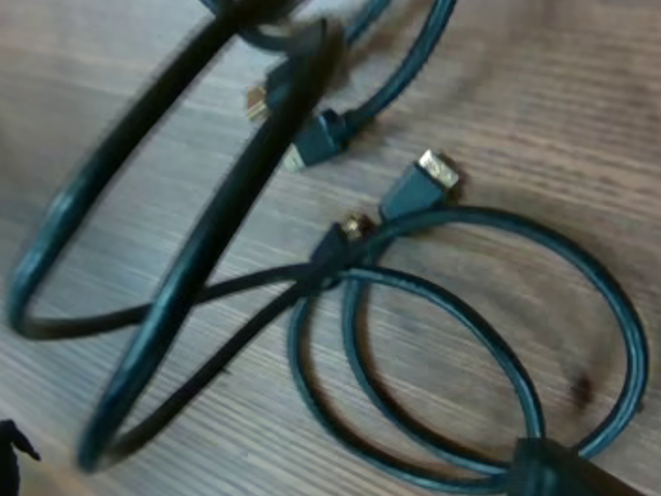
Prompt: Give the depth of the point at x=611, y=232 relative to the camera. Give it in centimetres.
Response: 18.1 cm

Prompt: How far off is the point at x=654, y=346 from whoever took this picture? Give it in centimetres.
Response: 18.5 cm

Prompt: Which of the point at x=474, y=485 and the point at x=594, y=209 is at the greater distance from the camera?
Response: The point at x=474, y=485

